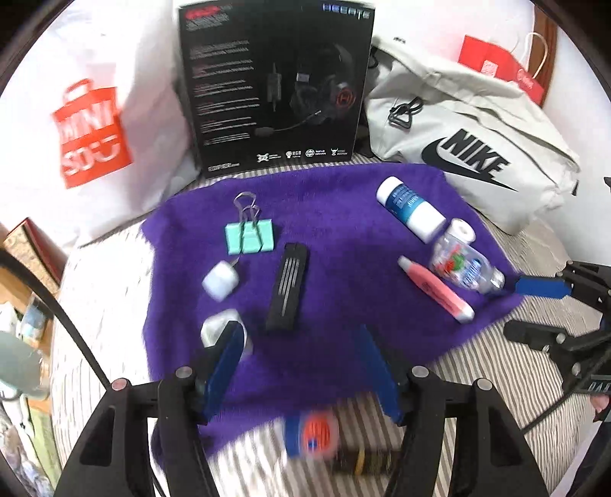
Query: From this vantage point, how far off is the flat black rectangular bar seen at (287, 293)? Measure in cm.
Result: 17.9
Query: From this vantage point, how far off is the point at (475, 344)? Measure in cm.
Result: 17.0
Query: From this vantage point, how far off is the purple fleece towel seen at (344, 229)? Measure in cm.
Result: 23.1
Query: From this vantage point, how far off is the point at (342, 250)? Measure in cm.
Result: 21.6
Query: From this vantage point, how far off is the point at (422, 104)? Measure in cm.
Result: 23.0
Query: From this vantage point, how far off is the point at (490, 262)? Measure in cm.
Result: 19.5
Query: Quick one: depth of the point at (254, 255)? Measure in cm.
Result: 20.9
